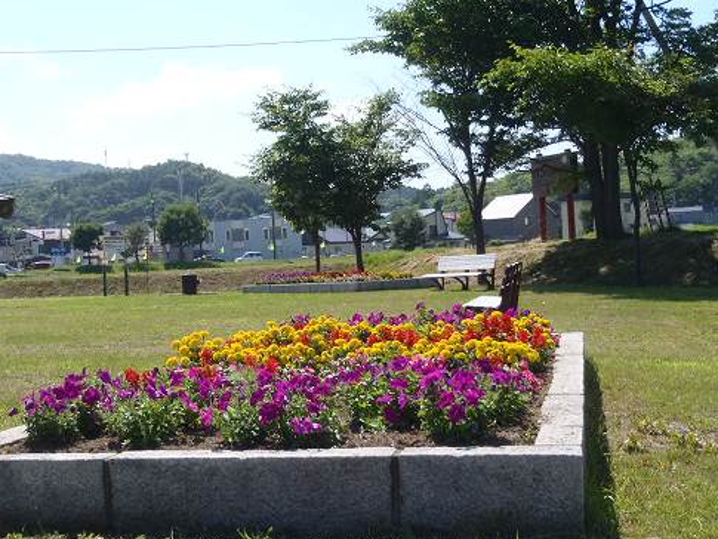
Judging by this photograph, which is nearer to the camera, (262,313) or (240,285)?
(262,313)

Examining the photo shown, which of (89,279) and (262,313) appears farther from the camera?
(89,279)

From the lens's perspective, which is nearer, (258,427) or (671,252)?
(258,427)

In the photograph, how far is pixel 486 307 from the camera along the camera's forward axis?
449 inches

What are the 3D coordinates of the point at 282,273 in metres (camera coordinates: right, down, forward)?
(-2.94, 0.14, 38.52)

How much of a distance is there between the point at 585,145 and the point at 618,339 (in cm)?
1892

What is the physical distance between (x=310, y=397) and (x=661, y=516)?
1.85 m

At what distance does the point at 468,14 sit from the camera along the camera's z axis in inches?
1091

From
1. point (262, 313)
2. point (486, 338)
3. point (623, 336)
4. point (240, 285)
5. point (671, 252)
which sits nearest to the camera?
point (486, 338)

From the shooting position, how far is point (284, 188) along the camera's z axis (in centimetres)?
3476

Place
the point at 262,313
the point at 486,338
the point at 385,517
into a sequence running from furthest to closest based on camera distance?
the point at 262,313 → the point at 486,338 → the point at 385,517

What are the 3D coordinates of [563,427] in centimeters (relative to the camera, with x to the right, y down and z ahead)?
(104, 81, 519)

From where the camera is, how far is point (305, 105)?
116 feet

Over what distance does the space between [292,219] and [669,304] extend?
1942cm

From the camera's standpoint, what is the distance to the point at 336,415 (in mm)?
5336

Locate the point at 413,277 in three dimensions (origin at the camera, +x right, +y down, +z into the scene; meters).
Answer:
(1.56, 0.24, 28.90)

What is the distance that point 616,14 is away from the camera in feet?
93.4

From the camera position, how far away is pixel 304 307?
20709 millimetres

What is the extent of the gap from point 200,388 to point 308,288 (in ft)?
76.1

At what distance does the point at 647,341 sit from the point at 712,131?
43.9ft

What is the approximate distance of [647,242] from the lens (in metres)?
28.0

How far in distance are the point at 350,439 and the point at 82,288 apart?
4133 centimetres

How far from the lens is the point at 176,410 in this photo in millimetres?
5451
